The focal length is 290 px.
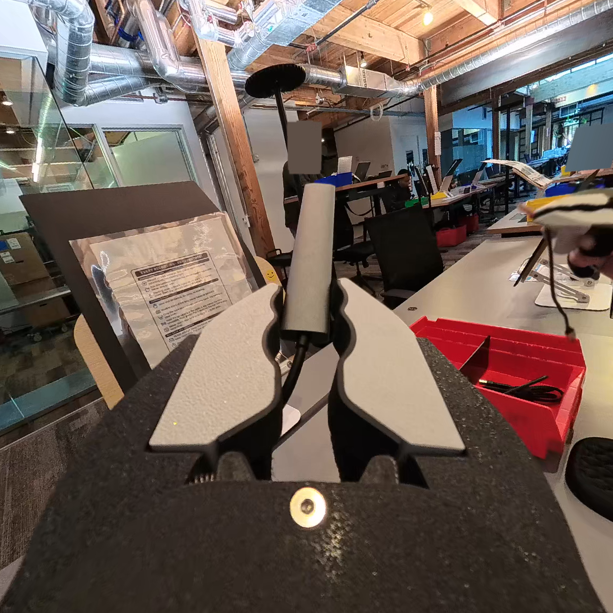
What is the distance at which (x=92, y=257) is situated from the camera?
41.6 cm

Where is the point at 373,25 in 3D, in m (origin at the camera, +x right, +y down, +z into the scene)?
(1.010, -4.176, 4.257)

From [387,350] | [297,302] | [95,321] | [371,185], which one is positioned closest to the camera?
[387,350]

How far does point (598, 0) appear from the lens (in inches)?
143.86

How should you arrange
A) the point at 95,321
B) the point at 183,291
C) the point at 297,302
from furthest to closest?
the point at 183,291 > the point at 95,321 > the point at 297,302

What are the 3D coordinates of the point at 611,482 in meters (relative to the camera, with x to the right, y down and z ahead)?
(0.377, 0.218, 0.351)

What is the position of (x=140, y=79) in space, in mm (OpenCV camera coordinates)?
(-1700, -2326, 2998)

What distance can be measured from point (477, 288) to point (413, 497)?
4.139 ft

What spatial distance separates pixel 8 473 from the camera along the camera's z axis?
1.793 meters

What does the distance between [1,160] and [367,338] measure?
6.477m

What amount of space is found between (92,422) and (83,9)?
2.810 meters

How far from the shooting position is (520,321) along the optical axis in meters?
0.828

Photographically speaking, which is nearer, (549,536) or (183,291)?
(549,536)

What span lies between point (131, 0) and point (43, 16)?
2.286 ft

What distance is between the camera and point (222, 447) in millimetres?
64

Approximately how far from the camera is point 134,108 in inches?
134.01

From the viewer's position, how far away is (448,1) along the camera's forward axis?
4116 millimetres

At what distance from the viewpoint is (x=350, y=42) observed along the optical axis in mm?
4027

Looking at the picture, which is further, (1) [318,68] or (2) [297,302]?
(1) [318,68]

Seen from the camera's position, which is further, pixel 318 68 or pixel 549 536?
pixel 318 68

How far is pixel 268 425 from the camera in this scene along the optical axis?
2.80 inches

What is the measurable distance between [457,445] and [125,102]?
14.929 ft

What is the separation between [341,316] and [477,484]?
0.060m
